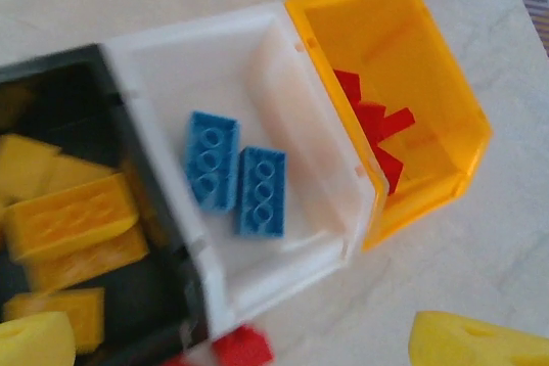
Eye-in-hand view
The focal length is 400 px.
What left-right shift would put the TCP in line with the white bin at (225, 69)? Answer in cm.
1.0 left

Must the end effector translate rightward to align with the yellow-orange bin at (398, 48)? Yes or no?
Yes.

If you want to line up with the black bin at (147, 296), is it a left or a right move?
left

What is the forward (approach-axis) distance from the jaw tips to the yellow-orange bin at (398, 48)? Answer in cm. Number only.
28.0

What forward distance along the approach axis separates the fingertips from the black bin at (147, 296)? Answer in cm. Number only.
13.6

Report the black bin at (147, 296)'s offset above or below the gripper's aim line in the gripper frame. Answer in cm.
11.2 down

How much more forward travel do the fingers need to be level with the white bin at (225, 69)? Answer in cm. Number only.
23.7

